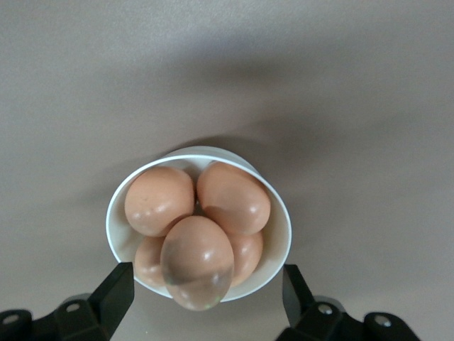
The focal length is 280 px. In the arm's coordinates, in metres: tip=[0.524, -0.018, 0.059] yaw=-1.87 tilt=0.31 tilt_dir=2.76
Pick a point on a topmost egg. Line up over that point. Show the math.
Topmost egg: at (198, 262)
Where the gripper would land: (210, 271)
Error right in the image ≈ -0.006 m
Error up in the image ≈ 0.014 m
Image right, in the arm's axes = (cos(yaw), sin(yaw)) = (cos(-1.87), sin(-1.87)) = (-0.295, -0.956)
Image up, in the arm's axes = (-sin(yaw), cos(yaw)) = (0.956, -0.295)
Move = error right × image right + error up × image up = -0.006 × (-0.295, -0.956) + 0.014 × (0.956, -0.295) = (0.015, 0.002) m
Target = tip + move = (0.524, -0.018) + (0.015, 0.002) = (0.539, -0.016) m
Distance to move = √(0.015² + 0.002²) = 0.015 m
Lined up before the move (within 0.02 m)? 0.015 < 0.02, so yes
